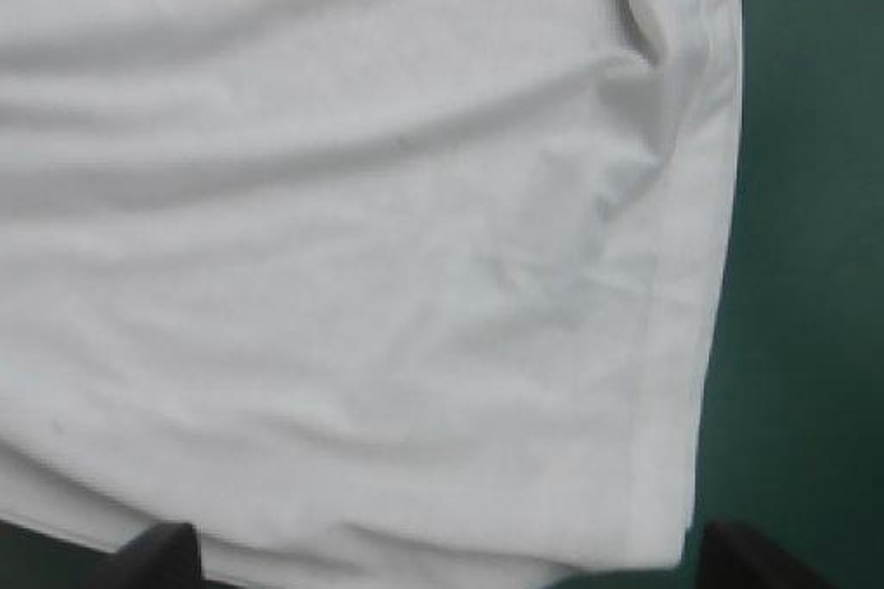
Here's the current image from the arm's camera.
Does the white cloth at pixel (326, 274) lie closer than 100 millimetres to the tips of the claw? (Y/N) N
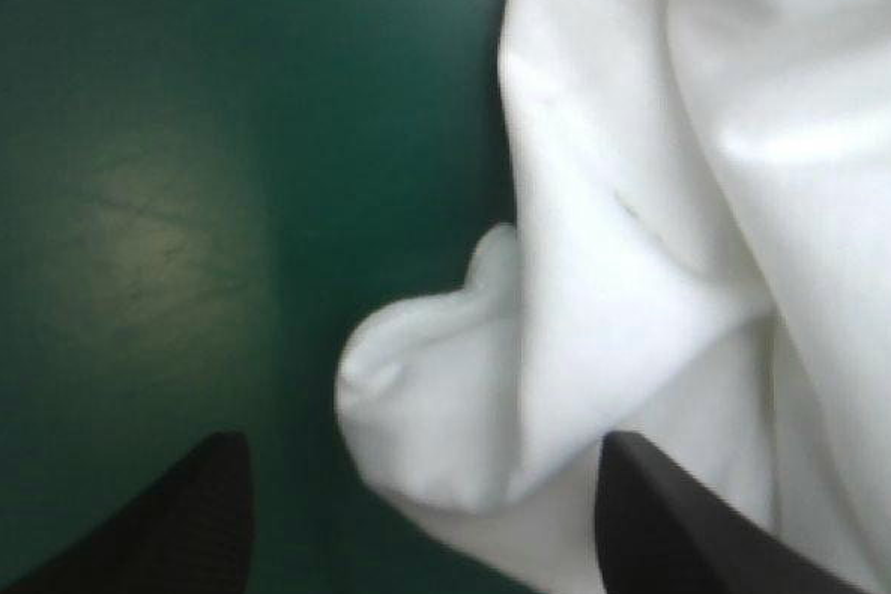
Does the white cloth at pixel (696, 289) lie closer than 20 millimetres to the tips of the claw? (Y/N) N
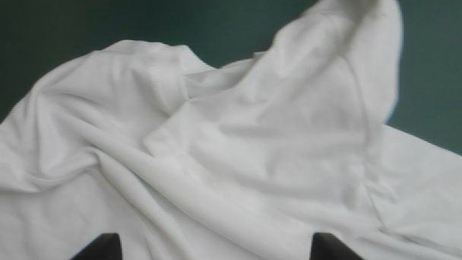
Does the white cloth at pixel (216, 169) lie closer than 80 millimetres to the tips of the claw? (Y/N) N
